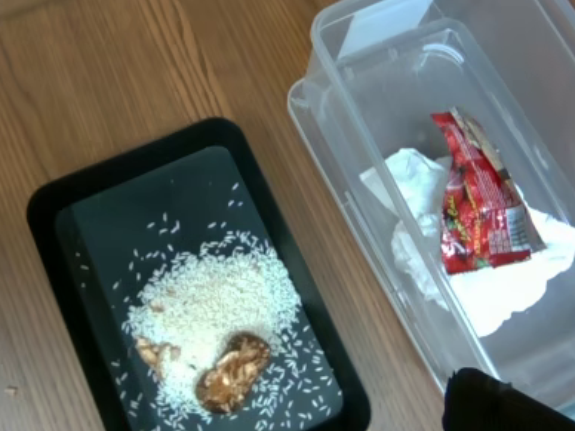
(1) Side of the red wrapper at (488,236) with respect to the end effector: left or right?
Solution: right
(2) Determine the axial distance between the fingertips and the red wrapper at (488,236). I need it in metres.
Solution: ~0.247 m
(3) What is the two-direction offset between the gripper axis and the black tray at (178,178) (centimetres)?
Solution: left by 3.5 cm; down by 8.2 cm
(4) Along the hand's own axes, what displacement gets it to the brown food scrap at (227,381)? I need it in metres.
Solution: right by 0.007 m; down by 0.211 m; forward by 0.214 m
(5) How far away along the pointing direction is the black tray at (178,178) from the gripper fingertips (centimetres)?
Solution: ~32.4 cm
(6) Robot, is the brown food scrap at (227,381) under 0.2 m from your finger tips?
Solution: no
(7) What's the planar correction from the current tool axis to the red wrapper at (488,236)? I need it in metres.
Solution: right by 0.203 m; down by 0.098 m
